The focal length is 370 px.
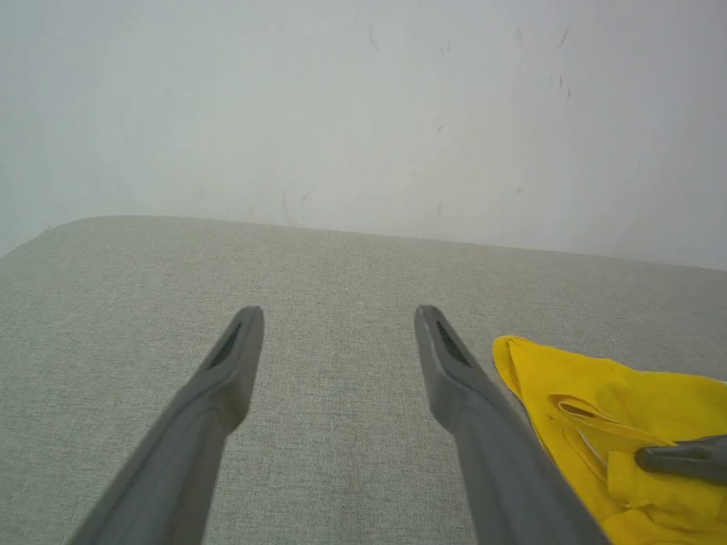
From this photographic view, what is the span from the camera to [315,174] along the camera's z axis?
1.977 ft

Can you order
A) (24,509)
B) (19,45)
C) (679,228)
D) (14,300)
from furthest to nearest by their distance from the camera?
(679,228) > (19,45) > (14,300) > (24,509)

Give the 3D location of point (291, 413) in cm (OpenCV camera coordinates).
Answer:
(-4.4, 8.5, 22.7)

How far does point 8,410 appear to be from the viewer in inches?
8.39

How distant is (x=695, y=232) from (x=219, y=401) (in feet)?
2.87

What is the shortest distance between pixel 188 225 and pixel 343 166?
0.853ft

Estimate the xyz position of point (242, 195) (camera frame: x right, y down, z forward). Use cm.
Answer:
(-20.3, -12.9, 61.8)

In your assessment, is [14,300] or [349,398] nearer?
[349,398]

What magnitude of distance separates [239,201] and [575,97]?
55.1cm

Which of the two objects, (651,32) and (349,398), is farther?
(651,32)

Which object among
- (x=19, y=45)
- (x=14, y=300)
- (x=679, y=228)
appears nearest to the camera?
(x=14, y=300)

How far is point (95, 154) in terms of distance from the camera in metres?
0.57

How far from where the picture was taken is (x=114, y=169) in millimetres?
589

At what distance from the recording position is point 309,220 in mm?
644

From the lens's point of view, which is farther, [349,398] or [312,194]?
[312,194]

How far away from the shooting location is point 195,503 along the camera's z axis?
0.06 metres

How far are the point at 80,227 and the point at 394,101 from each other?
1.481 feet

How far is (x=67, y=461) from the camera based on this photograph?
19.4 centimetres

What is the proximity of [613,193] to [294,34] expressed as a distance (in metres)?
0.57

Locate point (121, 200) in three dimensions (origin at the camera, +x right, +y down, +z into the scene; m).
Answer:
(-0.413, -0.122, 0.617)

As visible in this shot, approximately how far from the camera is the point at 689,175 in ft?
2.03

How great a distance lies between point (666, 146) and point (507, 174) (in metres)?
0.26

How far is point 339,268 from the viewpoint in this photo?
37.9cm
